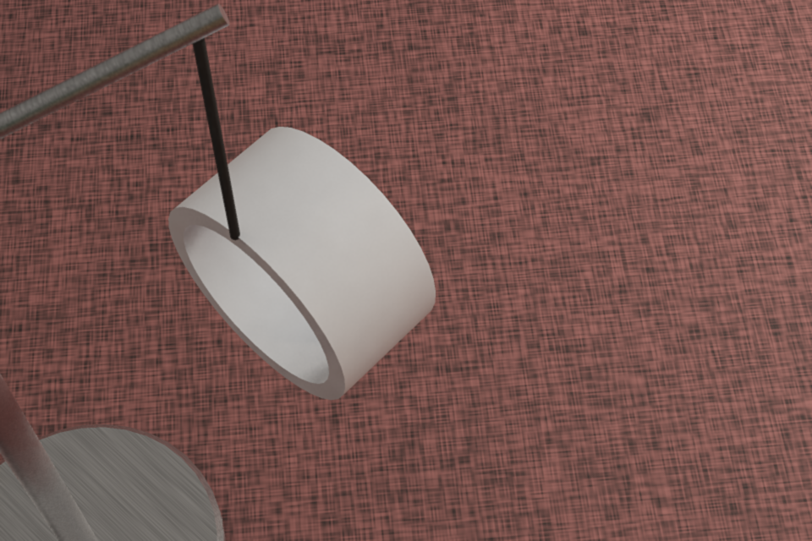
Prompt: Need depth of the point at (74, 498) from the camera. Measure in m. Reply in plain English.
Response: Around 0.655 m.

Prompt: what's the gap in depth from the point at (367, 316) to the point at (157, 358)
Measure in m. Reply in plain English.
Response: It's 0.249 m deeper.

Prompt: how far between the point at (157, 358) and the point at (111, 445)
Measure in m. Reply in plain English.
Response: They're about 0.059 m apart.

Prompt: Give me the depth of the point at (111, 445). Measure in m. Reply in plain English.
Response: It's roughly 0.669 m from the lens.

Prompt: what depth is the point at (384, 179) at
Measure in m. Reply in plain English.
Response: Its depth is about 0.769 m.

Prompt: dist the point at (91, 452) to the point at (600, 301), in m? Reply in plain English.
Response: They're about 0.284 m apart.

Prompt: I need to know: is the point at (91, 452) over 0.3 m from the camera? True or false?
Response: true

